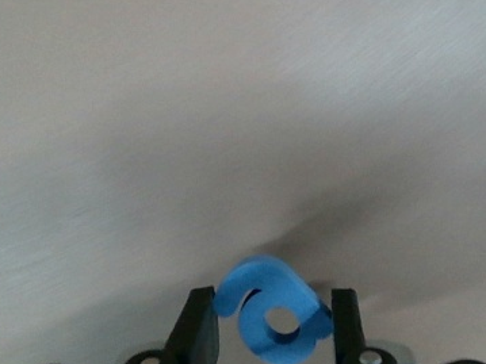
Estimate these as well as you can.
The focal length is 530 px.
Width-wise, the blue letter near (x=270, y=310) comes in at 3 centimetres.
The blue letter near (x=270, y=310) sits 17 centimetres from the camera.
